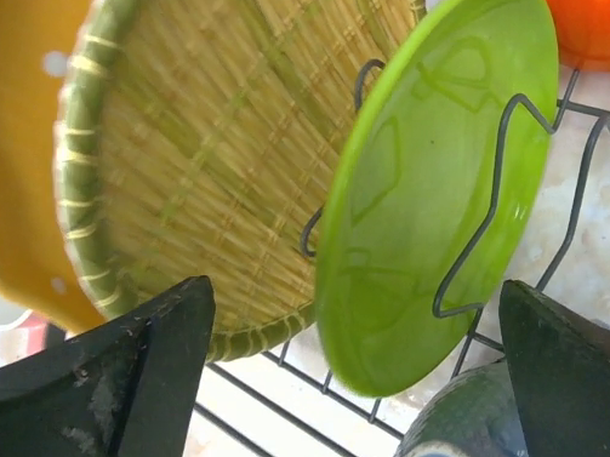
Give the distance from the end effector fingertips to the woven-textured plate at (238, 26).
roughly 9 cm
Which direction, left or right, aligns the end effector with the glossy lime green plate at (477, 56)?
Right, no doubt.
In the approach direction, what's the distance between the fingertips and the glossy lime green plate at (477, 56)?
The glossy lime green plate at (477, 56) is 6 cm ahead.
